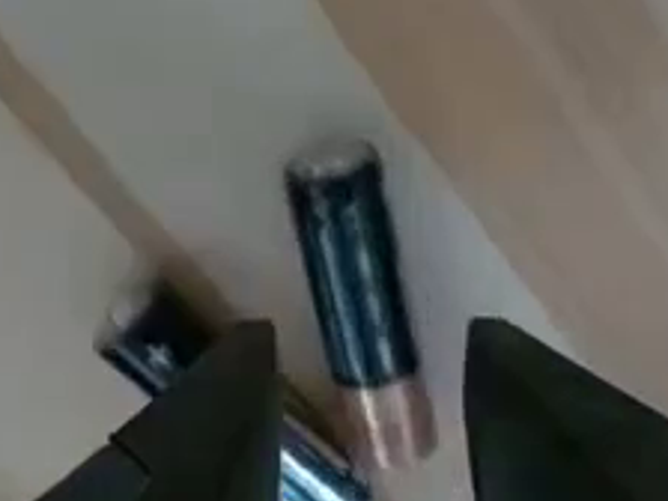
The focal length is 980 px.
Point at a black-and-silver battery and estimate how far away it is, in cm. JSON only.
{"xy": [335, 174], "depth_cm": 13.1}
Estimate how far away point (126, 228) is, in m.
0.143
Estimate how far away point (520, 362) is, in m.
0.092
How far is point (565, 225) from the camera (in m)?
0.142
